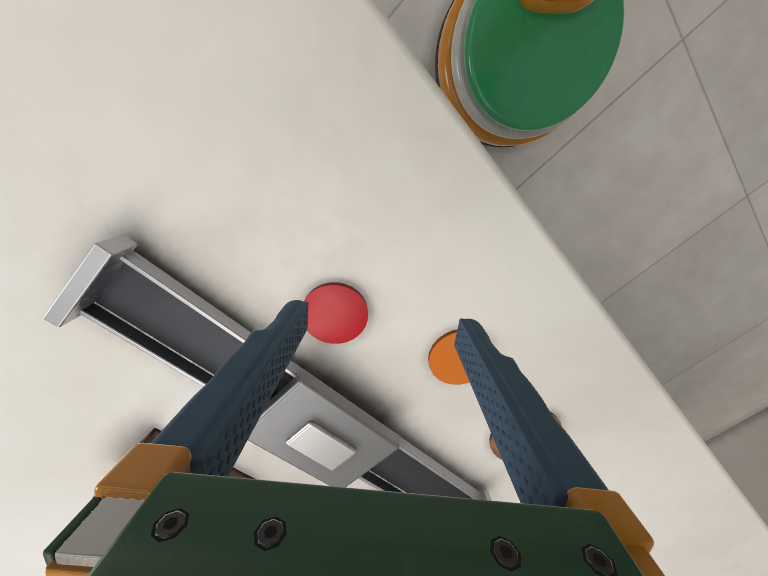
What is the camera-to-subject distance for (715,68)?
0.895 metres

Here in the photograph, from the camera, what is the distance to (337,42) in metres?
0.234

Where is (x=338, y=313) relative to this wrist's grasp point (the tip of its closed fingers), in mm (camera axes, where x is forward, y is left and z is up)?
(149, 46, -7)

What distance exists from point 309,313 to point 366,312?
0.192ft

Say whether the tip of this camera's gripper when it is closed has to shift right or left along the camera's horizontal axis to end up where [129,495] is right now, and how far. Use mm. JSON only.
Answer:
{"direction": "left", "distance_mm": 48}

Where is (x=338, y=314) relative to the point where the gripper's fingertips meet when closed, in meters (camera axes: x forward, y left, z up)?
(0.150, 0.047, -0.008)

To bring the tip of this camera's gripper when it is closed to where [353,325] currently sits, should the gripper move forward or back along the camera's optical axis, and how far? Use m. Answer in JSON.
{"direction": "forward", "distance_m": 0.157}

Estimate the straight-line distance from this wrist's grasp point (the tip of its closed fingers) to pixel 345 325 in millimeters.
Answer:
162

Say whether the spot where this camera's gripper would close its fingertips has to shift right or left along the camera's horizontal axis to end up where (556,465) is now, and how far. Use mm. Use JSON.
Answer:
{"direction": "right", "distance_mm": 45}

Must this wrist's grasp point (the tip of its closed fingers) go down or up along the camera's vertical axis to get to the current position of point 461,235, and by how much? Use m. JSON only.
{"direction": "up", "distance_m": 0.071}

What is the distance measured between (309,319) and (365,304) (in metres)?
0.060

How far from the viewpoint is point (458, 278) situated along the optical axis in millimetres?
322

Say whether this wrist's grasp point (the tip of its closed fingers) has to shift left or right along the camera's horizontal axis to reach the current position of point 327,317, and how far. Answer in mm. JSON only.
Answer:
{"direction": "left", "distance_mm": 58}

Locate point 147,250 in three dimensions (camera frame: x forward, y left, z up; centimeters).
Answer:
(28.9, 22.3, 3.5)

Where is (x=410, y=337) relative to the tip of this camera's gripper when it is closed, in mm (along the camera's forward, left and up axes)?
(180, -31, -37)

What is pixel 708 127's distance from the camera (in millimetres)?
960

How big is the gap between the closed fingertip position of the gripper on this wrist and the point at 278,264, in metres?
0.176

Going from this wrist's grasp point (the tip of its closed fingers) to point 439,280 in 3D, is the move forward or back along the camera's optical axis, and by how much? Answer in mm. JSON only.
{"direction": "forward", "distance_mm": 154}

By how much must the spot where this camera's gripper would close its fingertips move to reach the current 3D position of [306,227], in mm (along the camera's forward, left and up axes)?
(123, 73, 77)

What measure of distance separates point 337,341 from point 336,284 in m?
0.066
